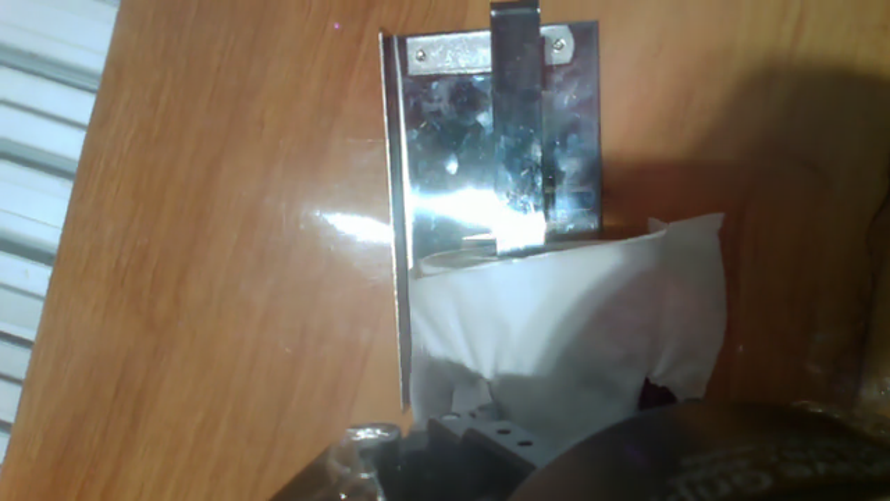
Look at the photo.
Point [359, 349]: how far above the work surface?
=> 0.0 centimetres
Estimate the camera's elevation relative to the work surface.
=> 30.2 centimetres
